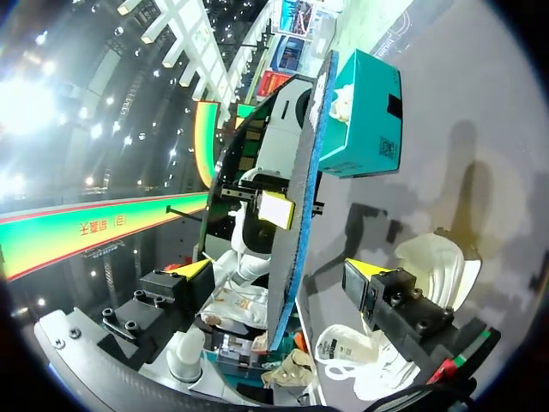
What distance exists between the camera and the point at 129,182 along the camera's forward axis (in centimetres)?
451.6

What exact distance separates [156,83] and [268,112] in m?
5.07

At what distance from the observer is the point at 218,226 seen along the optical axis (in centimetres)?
275.4

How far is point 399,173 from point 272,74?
7643 mm

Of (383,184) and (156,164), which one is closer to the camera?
(383,184)

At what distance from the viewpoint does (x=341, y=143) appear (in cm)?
69.3

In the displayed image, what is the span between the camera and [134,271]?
4.96m

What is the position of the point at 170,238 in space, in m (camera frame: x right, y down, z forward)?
(-4.596, 1.709, 6.610)

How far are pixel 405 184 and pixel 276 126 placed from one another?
98.15 inches

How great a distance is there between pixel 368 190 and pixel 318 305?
0.43m

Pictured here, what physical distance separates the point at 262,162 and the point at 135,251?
620.9 centimetres

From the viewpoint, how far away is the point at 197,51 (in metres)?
4.83

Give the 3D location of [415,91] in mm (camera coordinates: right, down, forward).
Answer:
(311, -242, 271)

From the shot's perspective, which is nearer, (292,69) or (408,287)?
(408,287)

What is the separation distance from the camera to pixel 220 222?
2.76 metres

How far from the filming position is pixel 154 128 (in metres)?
4.95

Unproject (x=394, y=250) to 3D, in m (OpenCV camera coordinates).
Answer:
(0.227, 0.103, 0.296)

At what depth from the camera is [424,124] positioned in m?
0.25

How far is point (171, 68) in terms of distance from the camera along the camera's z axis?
14.759 feet

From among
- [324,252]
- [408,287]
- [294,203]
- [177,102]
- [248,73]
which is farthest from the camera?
[248,73]

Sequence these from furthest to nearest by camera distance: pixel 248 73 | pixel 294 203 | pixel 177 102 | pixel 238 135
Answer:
pixel 248 73 > pixel 177 102 > pixel 238 135 > pixel 294 203

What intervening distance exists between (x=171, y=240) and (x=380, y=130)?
8125 mm

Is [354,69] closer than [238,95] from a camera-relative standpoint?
Yes
